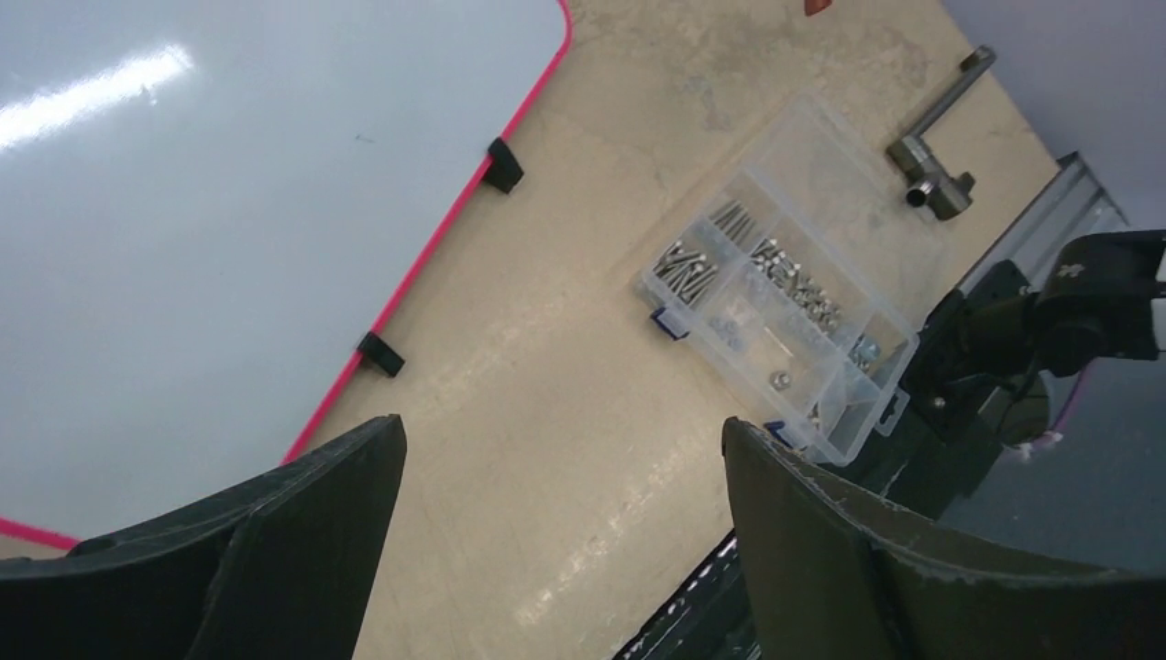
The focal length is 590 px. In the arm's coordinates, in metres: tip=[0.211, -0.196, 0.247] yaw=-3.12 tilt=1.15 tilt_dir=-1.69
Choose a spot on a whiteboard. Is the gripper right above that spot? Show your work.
Whiteboard: pixel (245, 140)
Spot straight below the gripper: (459, 476)
Offset right in the image ~ -0.123 m
Offset up in the image ~ 0.152 m
Image right, in the arm's axes = (cos(yaw), sin(yaw)) = (cos(-3.12), sin(-3.12)) = (-1.000, -0.022)
Image up, in the arm's axes = (-sin(yaw), cos(yaw)) = (0.022, -1.000)
Move = offset right * image right + offset up * image up = -0.123 * (-1.000, -0.022) + 0.152 * (0.022, -1.000) = (0.126, -0.149) m
Goal = tip + move = (0.211, -0.196) + (0.126, -0.149) = (0.337, -0.345) m
Length of the move = sqrt(0.126**2 + (-0.149)**2) = 0.195 m
Lined up (within 0.02 m)? 0.195 >= 0.02, so no
